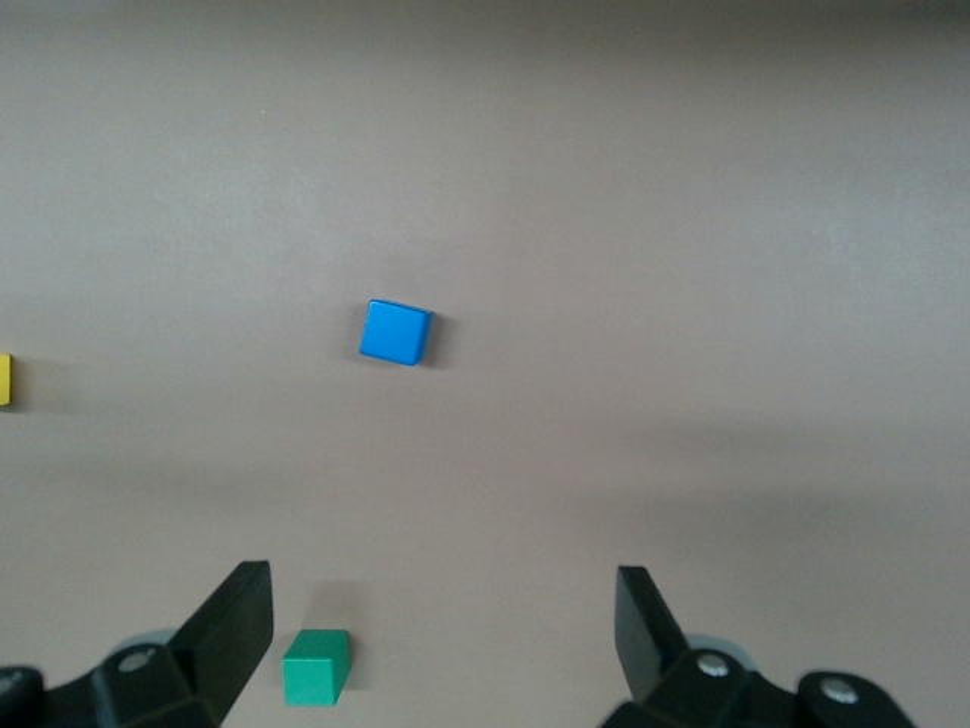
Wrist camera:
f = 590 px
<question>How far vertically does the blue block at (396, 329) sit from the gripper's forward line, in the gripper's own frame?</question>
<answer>5 centimeters up.</answer>
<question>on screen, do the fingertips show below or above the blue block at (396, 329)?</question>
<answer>Below.</answer>
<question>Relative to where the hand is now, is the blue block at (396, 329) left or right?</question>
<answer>Left.</answer>
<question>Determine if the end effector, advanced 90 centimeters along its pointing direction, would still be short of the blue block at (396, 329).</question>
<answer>Nope.</answer>
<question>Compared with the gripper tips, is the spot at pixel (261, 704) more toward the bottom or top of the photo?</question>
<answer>Bottom.</answer>
